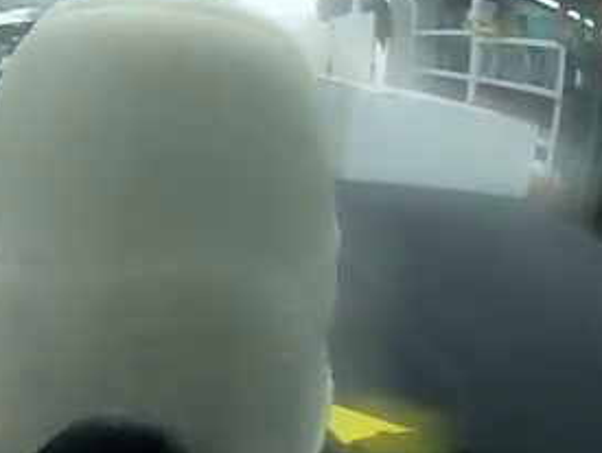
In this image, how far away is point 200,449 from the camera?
0.201ft

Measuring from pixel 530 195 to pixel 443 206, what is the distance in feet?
0.775

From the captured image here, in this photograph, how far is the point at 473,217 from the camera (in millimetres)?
444

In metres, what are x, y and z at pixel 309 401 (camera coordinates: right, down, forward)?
(0.003, 0.029, 0.074)

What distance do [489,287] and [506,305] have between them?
0.023 meters

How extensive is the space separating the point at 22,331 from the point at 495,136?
58.1cm

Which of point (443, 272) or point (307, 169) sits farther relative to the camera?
point (443, 272)

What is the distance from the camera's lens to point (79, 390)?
55 millimetres

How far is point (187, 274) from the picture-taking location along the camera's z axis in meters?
0.059

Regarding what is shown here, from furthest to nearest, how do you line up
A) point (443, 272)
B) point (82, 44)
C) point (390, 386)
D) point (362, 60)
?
point (362, 60) → point (443, 272) → point (390, 386) → point (82, 44)

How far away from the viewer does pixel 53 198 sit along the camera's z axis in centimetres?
5.3

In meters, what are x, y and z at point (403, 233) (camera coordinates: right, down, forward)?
(0.084, 0.005, 0.367)

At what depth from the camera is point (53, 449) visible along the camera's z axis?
53 mm

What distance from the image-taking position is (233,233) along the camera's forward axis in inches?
2.40

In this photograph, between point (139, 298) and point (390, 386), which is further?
point (390, 386)

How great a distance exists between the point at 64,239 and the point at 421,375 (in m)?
0.175

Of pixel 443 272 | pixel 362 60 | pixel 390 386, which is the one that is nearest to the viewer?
pixel 390 386

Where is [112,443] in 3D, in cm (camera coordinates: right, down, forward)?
(-2.4, 3.0, 5.5)

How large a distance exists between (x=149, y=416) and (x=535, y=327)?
25.6cm

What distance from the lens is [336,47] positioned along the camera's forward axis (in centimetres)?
477.1

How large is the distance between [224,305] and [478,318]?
0.225 m

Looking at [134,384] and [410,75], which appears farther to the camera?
[410,75]

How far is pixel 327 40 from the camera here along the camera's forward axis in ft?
15.490
